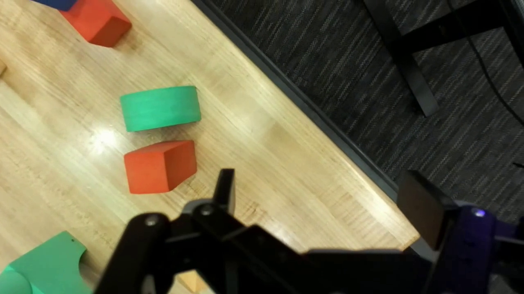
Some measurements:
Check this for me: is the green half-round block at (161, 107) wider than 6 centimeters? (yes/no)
No
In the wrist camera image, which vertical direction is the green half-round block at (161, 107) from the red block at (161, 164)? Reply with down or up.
Up
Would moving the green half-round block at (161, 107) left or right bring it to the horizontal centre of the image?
Right
